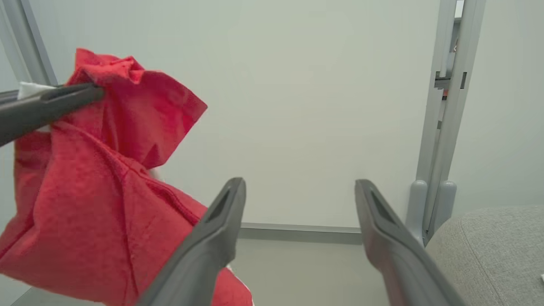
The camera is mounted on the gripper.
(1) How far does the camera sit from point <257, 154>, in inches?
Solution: The camera is 28 in from point <257, 154>.
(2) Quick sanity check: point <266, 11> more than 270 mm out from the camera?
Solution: yes
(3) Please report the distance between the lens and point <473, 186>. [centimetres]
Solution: It's roughly 61 cm from the lens.
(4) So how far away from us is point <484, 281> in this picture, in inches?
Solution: I'd estimate 11 in.
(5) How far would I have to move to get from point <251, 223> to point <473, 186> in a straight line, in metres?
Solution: Best guess: 0.58 m.
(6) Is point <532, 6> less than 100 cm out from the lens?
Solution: yes
